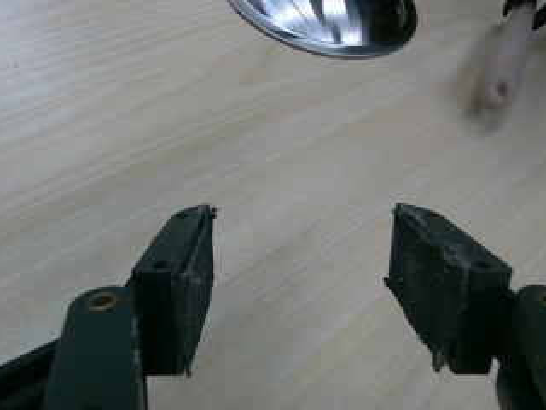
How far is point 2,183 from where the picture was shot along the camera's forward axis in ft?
0.500

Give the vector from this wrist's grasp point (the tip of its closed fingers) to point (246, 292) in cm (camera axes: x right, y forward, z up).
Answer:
(-2.0, 3.5, -2.8)

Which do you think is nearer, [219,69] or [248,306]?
[248,306]

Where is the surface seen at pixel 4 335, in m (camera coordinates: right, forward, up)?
(-0.091, 0.124, -0.044)

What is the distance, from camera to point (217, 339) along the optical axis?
0.137m

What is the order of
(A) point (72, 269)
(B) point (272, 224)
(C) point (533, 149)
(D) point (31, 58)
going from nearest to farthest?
(A) point (72, 269) → (B) point (272, 224) → (D) point (31, 58) → (C) point (533, 149)

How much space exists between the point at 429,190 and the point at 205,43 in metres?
0.155

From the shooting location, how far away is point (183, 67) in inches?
8.22

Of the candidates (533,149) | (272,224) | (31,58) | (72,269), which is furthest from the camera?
(533,149)

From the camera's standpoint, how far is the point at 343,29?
25.0cm

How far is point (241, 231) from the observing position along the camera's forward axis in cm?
16.2

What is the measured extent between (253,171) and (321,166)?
0.036m

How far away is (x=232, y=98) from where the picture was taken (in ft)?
0.668

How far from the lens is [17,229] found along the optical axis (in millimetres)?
144

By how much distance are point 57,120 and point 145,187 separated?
0.056 meters

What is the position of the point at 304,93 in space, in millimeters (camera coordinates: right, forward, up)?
(18, 217, 65)

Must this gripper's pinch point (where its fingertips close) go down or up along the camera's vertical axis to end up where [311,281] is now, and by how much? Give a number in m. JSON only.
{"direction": "down", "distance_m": 0.024}

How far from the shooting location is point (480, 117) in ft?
0.778

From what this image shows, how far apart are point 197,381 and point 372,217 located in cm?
10.6

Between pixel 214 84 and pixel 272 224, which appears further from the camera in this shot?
pixel 214 84

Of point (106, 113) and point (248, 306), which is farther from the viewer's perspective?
point (106, 113)

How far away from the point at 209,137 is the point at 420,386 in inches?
5.66

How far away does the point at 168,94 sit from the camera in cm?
19.6

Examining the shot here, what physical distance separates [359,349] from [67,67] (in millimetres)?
197

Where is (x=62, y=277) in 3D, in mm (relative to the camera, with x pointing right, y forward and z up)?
(-79, 138, -27)

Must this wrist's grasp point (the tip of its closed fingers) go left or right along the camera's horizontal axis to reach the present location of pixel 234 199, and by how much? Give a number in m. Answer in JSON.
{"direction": "left", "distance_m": 0.027}

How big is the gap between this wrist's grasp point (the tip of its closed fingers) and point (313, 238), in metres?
0.055
